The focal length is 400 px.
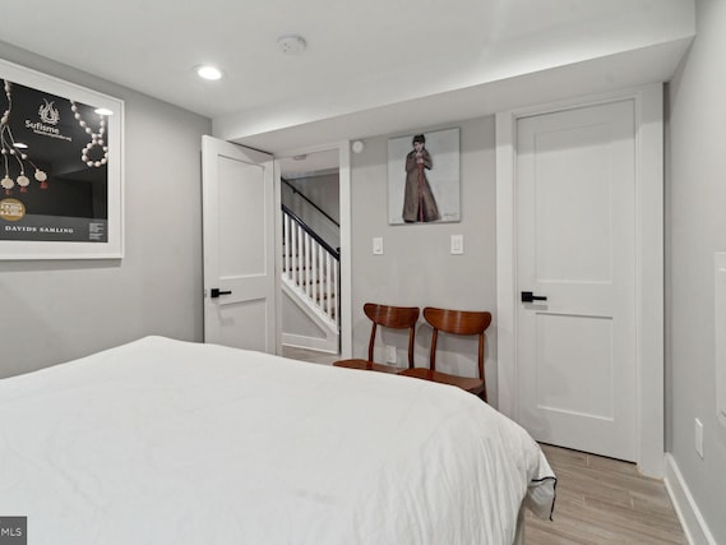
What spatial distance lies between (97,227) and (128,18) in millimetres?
1158

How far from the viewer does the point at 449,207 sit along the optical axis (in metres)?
2.74

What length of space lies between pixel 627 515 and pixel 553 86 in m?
2.15

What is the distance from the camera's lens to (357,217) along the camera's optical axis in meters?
3.10

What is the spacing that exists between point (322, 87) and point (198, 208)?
1283 mm

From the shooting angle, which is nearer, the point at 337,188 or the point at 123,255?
the point at 123,255

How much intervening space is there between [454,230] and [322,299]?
257 centimetres

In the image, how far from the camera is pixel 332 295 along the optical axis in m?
5.11

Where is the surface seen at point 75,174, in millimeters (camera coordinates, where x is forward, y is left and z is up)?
(2231, 1645, 562)

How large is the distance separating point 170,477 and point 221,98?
2.59 metres

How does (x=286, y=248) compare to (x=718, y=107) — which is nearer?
(x=718, y=107)

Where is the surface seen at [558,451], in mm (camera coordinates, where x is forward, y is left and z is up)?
(2500, -1186, -1090)

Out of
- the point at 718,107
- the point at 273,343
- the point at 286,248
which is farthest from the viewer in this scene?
the point at 286,248

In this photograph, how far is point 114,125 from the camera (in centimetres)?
241

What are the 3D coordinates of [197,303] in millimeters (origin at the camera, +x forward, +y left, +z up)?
(2982, 1256, -231)

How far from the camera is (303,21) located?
6.19 feet

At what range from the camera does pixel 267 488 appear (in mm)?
775

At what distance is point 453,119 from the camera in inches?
106

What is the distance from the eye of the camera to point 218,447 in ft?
3.06

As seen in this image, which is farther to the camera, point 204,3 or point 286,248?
point 286,248

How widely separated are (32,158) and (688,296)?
327cm

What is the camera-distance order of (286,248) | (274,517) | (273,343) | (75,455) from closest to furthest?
(274,517), (75,455), (273,343), (286,248)

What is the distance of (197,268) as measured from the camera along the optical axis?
2986 millimetres
